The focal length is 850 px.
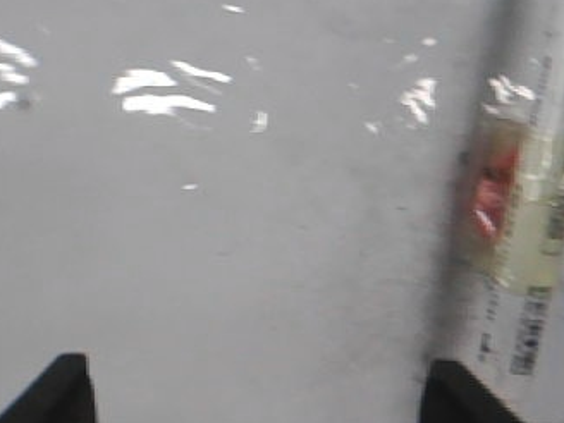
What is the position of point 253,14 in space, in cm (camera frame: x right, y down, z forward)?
(-0.7, -4.5, 19.3)

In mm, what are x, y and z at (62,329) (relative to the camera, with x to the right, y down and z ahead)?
(-49, 26, 191)

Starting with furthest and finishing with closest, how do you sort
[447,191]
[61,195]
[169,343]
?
[447,191], [169,343], [61,195]

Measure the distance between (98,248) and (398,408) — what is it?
0.101 metres

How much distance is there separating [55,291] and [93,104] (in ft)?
0.140

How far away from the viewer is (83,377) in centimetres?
10.3

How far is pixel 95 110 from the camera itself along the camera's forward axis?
18.2cm

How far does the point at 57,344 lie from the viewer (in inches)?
7.55

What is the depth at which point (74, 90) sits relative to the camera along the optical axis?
0.179 m

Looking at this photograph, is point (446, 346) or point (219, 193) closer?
point (219, 193)

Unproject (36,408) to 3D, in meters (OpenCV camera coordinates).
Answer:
(-0.027, 0.022, 0.094)

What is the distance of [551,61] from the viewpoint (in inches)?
8.00

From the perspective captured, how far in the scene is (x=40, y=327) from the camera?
0.189 m

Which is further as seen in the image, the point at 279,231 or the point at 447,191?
the point at 447,191

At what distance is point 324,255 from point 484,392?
116mm

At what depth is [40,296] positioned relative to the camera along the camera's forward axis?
0.615ft

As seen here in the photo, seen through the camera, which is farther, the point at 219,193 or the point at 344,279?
the point at 344,279

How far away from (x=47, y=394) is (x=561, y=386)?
0.206 metres

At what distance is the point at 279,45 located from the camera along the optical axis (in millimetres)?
197

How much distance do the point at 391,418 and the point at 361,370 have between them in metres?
0.019

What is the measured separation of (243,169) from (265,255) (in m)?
0.023

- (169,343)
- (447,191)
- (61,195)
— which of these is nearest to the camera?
(61,195)

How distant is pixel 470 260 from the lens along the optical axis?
0.236 metres
